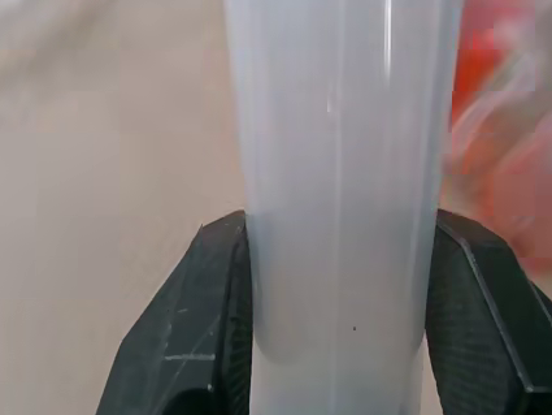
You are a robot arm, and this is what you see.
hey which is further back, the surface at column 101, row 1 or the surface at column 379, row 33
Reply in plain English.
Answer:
Of the two, the surface at column 101, row 1 and the surface at column 379, row 33, the farther is the surface at column 101, row 1.
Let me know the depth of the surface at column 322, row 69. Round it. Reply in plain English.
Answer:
By my estimate, the surface at column 322, row 69 is 3 inches from the camera.
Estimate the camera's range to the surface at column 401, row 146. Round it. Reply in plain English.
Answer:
From the lens, the surface at column 401, row 146 is about 3 inches away.
